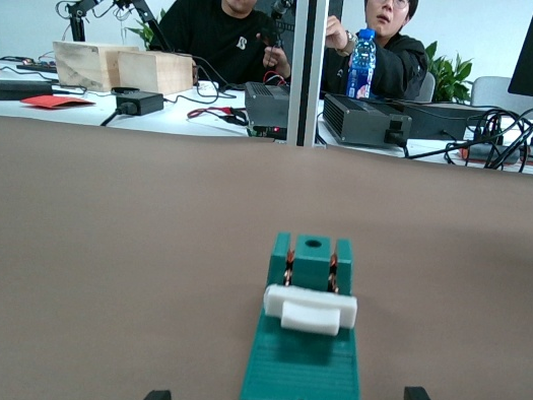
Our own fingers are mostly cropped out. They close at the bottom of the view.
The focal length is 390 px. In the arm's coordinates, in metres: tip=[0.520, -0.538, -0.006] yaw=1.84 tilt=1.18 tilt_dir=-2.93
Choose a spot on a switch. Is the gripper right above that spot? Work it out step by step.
Switch: pixel (301, 355)
Going straight down, the gripper lands at: (290, 396)
Gap right in the picture ≈ 0.002 m
Gap up in the picture ≈ -0.004 m
Picture right, in the arm's axes = (cos(yaw), sin(yaw)) = (cos(1.84), sin(1.84)) = (-0.266, 0.964)
Picture up, in the arm's axes = (-sin(yaw), cos(yaw)) = (-0.964, -0.266)
Move = gap right × picture right + gap up × picture up = 0.002 × (-0.266, 0.964) + (-0.004) × (-0.964, -0.266) = (0.003, 0.003) m
Goal = tip + move = (0.520, -0.538) + (0.003, 0.003) = (0.523, -0.535) m
Distance to move = √(0.003² + 0.003²) = 0.004 m
Lined up (within 0.02 m)? 0.004 < 0.02, so yes
